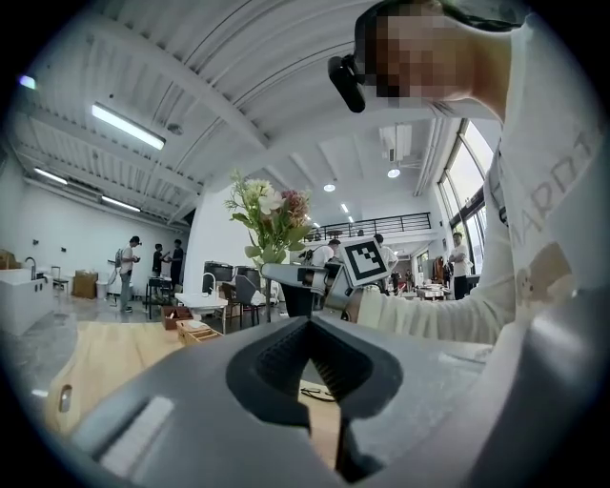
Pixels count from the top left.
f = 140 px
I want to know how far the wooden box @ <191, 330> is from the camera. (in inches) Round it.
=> Around 21 inches.
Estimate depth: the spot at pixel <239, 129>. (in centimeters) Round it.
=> Around 130 centimeters.
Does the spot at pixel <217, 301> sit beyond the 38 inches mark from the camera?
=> yes
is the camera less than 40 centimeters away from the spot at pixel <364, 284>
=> yes
